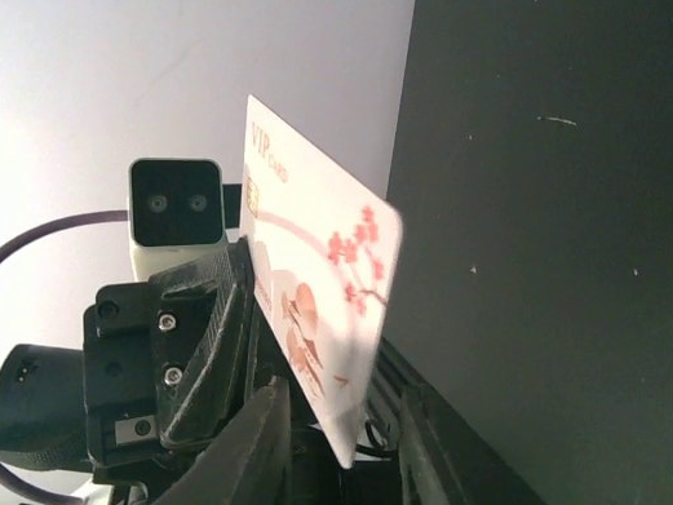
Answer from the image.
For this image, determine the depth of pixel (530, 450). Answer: Around 303 millimeters
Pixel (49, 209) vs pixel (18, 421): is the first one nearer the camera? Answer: No
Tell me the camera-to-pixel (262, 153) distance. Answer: Around 140 millimeters
